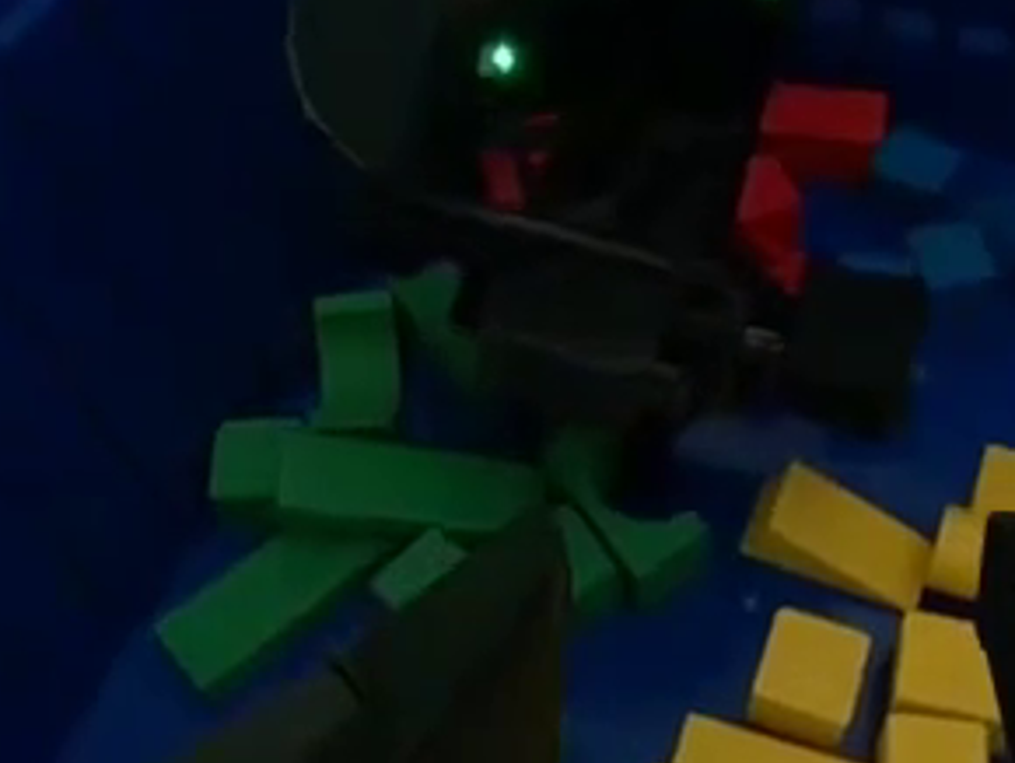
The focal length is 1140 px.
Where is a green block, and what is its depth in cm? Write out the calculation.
Position in the image: (288, 582)
Edge pixels: (178, 666), (352, 536)
Size in pixels = √((352 - 178)² + (666 - 536)²) = 217 px
Physical size ≈ 6.7 cm
Distance from the camera = focal length × physical size / size in pixels = 1140 × 6.7 / 217 = 35.2 cm
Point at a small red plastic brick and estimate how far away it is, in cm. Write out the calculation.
Position in the image: (824, 124)
Edge pixels: (824, 89), (824, 180)
Size in pixels = 180 - 89 = 91 px
Physical size ≈ 3.9 cm
Distance from the camera = focal length × physical size / size in pixels = 1140 × 3.9 / 91 = 48.9 cm
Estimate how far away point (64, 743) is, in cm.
35.5
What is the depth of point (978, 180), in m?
0.48
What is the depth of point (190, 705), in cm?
36.2
